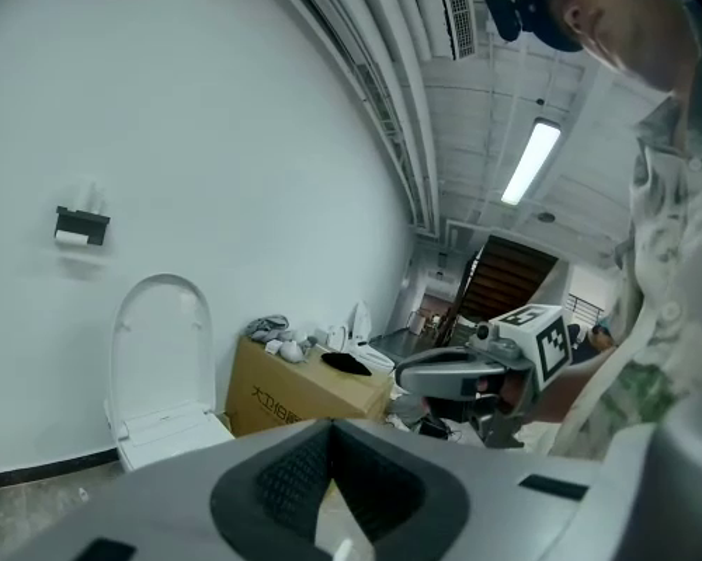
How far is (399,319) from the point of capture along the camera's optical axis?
5284mm

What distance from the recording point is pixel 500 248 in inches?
151.32

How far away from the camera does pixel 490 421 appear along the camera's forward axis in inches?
6.85

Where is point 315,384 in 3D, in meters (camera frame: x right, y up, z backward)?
(-0.168, -0.501, -0.922)

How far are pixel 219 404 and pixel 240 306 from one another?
2.221 ft

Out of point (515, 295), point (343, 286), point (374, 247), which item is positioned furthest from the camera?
point (515, 295)

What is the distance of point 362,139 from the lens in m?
1.93

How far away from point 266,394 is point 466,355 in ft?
3.70

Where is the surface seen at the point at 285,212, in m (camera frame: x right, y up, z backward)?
(-0.408, 0.443, -1.300)

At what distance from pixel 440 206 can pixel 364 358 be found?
300.1 centimetres

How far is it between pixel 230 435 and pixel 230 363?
1.841ft

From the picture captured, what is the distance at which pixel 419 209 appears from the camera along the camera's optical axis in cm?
367.6

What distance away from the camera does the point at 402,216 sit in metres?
3.68

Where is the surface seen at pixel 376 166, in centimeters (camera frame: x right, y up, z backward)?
(30.7, 131.4, -232.8)

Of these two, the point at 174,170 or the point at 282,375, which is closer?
the point at 174,170

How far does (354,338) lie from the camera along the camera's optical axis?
8.600 ft

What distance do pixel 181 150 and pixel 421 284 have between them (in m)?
5.55

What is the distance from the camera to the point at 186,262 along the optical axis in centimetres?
78.8

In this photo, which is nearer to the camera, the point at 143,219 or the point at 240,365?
the point at 143,219

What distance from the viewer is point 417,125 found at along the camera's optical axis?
187.2 cm

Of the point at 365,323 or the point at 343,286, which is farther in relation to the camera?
the point at 365,323

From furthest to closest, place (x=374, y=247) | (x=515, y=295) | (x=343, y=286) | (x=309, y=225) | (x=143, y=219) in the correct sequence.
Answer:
(x=515, y=295), (x=374, y=247), (x=343, y=286), (x=309, y=225), (x=143, y=219)

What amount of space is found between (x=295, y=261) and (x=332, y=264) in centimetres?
51.3
